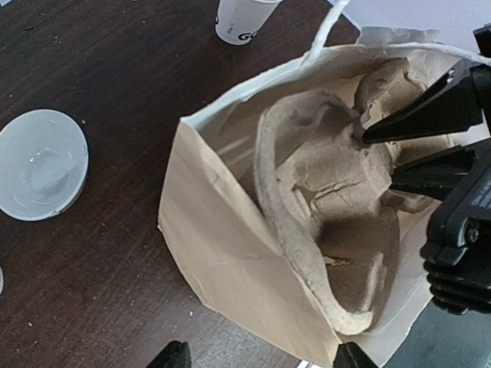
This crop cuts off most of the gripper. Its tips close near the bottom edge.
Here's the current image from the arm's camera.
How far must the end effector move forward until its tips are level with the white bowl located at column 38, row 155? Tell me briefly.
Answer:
Estimated 21.6 cm.
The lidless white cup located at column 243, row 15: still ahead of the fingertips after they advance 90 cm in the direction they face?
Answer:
nope
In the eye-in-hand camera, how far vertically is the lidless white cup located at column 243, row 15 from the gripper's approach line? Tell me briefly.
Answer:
16.1 cm up.
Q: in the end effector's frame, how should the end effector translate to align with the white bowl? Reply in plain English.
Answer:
25.5 cm to the left and 1.4 cm up, then it's aligned.
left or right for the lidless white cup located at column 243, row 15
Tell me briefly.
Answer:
Going by the photo, left.
